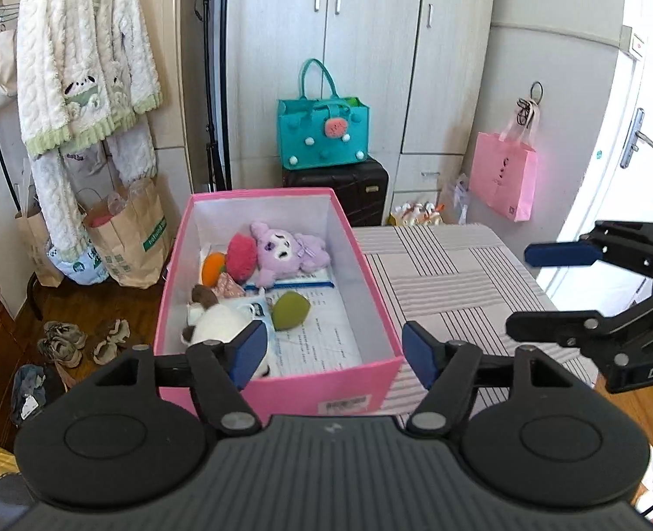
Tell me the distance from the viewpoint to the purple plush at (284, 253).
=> Roughly 43.4 cm.
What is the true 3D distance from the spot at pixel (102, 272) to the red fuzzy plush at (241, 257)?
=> I'd say 98.3 cm.
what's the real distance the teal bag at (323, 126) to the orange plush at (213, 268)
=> Close to 70.2 cm.
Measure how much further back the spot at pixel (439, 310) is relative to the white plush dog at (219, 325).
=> The spot at pixel (439, 310) is 16.2 cm farther back.
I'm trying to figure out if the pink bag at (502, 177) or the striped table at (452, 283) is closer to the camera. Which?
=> The nearer one is the striped table.
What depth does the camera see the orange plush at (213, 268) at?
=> 41.5 cm from the camera.
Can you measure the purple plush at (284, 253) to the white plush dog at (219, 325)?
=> Roughly 17.7 cm in a straight line.
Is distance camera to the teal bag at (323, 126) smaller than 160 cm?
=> yes
